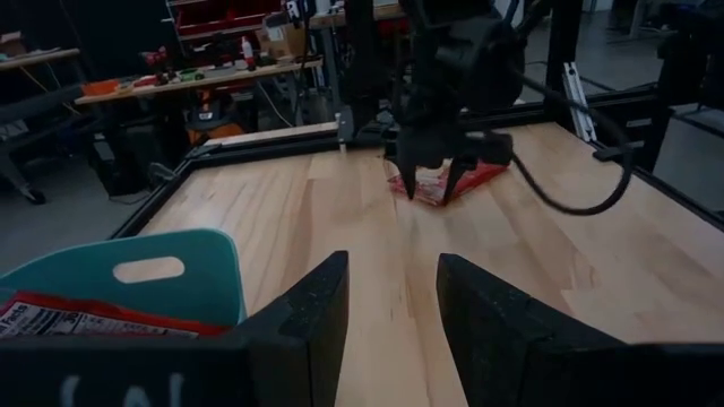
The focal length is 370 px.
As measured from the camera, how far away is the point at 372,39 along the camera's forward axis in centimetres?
60.8

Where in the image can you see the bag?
(470,176)

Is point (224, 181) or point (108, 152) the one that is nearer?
point (224, 181)

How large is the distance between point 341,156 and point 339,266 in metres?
0.653

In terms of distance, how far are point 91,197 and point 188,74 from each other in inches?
49.92

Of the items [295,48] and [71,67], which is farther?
[71,67]

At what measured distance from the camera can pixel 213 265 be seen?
0.317 m

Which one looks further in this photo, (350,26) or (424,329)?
(350,26)

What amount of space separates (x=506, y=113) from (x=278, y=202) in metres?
0.502

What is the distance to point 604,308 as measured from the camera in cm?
33.5

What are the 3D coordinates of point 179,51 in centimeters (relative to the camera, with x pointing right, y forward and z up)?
(-157.0, 307.9, 131.8)

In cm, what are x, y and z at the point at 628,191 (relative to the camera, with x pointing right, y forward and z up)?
(35.7, 49.1, 2.1)

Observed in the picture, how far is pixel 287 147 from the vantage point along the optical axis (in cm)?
76.8

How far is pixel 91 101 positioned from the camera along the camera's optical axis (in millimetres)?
2769

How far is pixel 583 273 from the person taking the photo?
14.78 inches

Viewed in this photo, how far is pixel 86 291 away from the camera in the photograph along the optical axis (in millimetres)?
317

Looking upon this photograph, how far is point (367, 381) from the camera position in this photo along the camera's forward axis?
1.000 feet

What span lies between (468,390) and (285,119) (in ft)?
10.711
